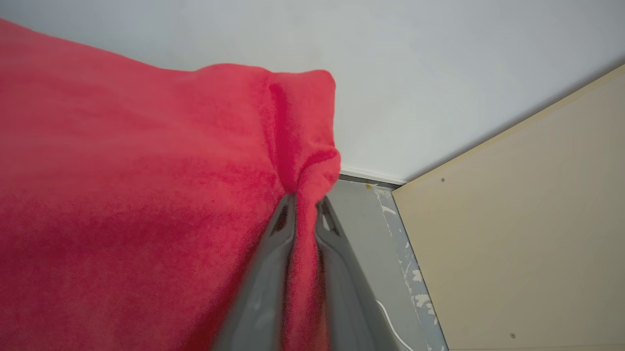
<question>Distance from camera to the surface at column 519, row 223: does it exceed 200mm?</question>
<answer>yep</answer>
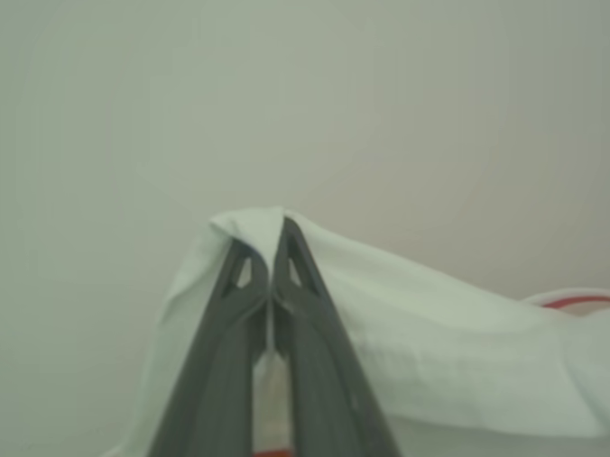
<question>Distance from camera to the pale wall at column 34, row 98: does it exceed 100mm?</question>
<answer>yep</answer>
